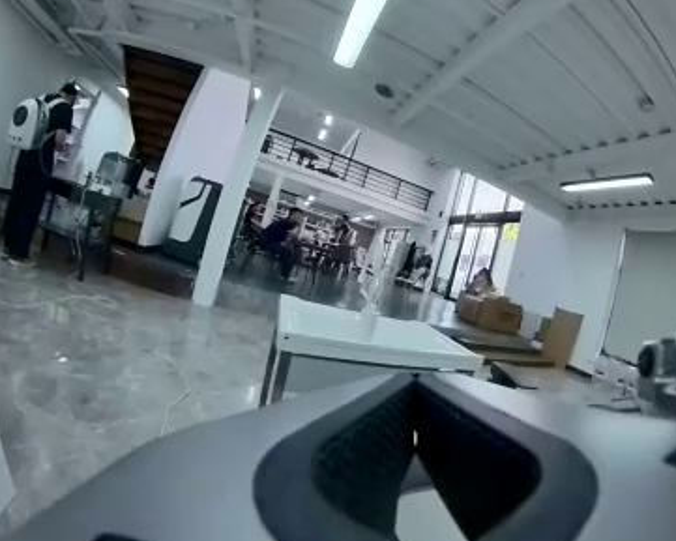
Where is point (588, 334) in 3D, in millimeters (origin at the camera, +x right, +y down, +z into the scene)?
(3891, 1154, 3379)

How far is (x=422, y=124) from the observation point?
10.507ft

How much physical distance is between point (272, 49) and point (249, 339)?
293.9 centimetres

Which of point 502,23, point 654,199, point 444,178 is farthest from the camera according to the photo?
point 444,178

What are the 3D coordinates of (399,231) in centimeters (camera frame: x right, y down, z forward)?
(115.9, -74.4, 523.4)

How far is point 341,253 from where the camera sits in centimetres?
464.8

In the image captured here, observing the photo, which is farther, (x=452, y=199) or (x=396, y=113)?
(x=452, y=199)

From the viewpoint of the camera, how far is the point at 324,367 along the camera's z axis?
2.575 feet

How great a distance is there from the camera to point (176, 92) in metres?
3.292

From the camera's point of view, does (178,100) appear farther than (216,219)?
Yes

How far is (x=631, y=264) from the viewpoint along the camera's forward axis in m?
2.901

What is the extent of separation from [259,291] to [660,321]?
216.44 inches

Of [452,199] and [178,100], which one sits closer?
[178,100]

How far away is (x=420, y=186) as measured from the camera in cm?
475.7

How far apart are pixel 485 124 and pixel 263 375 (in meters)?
3.286

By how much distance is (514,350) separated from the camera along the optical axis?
3683 millimetres

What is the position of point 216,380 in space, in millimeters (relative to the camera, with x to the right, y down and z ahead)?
(-771, 689, 1742)

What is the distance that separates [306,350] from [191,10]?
11.253 feet

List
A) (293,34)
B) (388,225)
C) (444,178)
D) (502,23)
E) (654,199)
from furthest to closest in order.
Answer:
1. (388,225)
2. (444,178)
3. (654,199)
4. (293,34)
5. (502,23)

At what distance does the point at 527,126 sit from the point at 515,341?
3414 millimetres

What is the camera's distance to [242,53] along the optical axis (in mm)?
2517

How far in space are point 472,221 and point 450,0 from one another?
3.925 meters

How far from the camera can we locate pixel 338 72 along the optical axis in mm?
2675
